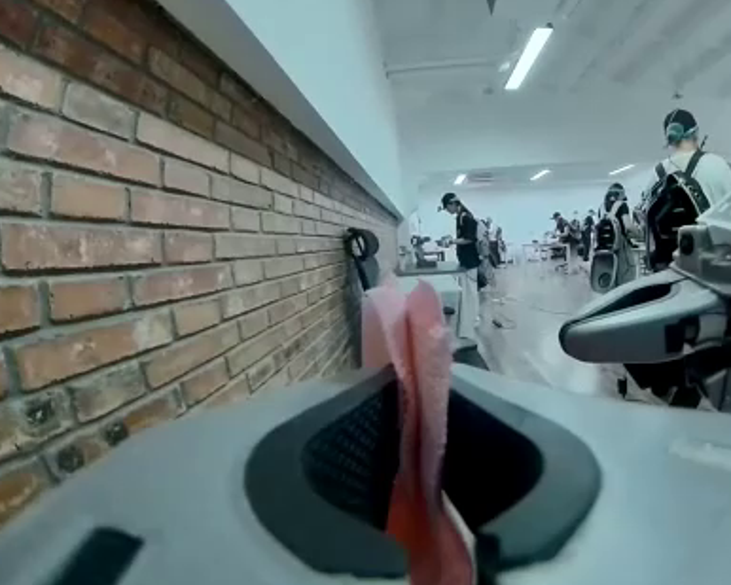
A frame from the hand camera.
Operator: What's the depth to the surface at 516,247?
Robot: I'd estimate 14.9 ft.
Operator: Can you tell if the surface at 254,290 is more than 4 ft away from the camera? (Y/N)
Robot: N
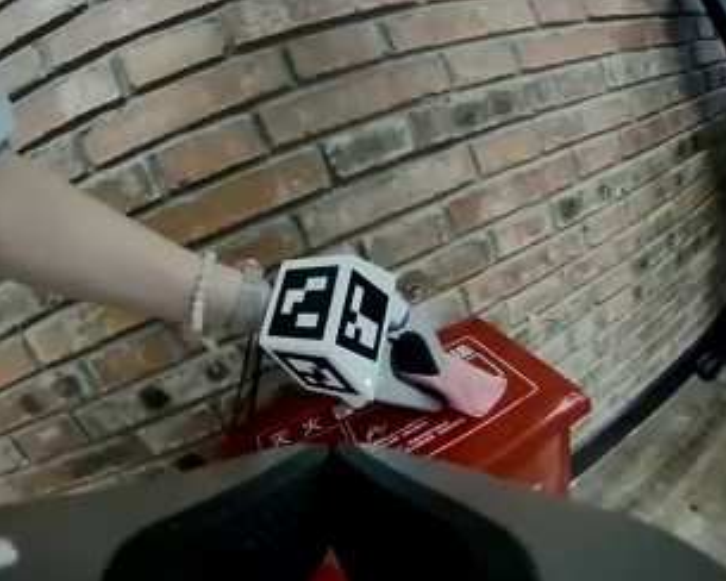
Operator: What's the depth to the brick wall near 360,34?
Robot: I'd estimate 1.2 ft.
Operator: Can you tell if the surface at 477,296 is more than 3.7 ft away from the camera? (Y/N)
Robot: N
